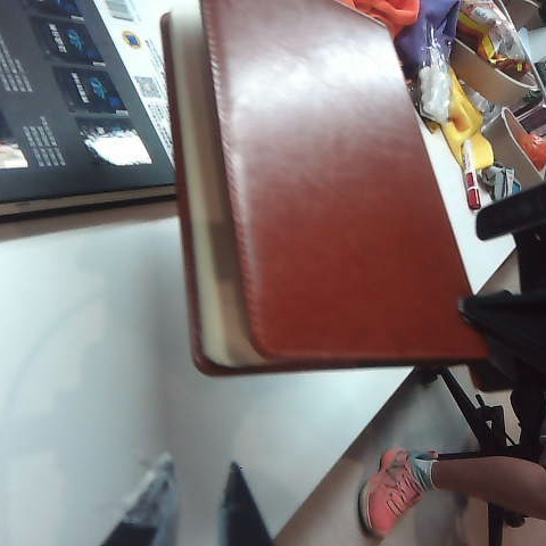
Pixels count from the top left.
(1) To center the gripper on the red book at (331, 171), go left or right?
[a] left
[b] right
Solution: b
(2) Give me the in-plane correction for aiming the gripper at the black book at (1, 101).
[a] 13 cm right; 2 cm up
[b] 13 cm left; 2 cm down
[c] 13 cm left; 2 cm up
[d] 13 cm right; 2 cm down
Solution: c
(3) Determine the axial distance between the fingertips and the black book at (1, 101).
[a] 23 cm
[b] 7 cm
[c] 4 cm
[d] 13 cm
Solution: a
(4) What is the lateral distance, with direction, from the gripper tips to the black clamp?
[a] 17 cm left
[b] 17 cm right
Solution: b
